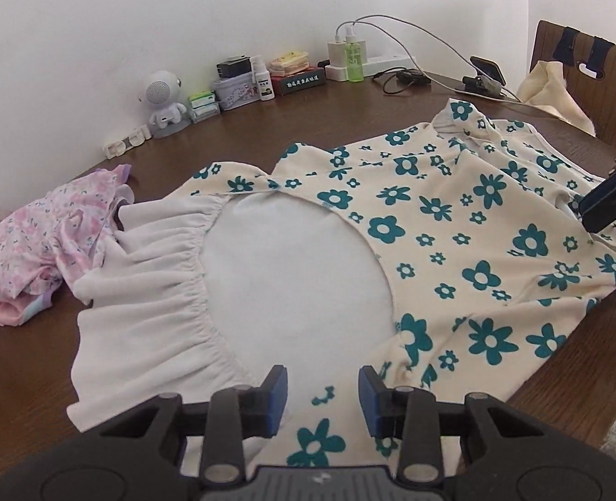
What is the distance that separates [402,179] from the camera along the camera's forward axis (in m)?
0.310

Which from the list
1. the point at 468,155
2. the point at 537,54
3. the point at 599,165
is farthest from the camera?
the point at 537,54

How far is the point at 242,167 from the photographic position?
0.349 m

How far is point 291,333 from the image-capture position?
20.9 cm

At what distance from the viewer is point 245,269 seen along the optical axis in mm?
260

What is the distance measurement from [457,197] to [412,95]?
1.142 ft

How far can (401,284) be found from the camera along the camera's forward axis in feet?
0.732

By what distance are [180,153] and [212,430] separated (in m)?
0.507

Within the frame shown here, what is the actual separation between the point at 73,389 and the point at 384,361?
0.234 m

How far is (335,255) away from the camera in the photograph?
0.255 m

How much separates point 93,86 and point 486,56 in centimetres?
113.8

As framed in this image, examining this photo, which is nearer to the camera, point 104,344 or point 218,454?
point 218,454

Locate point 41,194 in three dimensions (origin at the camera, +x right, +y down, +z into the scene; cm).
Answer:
(-58.1, -14.4, 56.4)

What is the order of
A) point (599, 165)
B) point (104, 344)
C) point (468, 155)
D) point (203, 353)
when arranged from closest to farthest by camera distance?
point (203, 353), point (104, 344), point (468, 155), point (599, 165)

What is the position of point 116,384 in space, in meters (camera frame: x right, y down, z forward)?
(-0.134, 0.088, 0.194)

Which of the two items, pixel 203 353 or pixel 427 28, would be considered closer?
pixel 203 353

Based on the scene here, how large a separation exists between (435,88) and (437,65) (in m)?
0.407

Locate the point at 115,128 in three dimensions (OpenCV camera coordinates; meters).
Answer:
(-0.400, -0.266, 0.595)

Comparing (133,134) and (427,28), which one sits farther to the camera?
(427,28)

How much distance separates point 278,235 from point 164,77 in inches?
18.98

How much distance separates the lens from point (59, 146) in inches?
21.37

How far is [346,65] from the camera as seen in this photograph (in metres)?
0.635

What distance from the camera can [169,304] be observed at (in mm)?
235
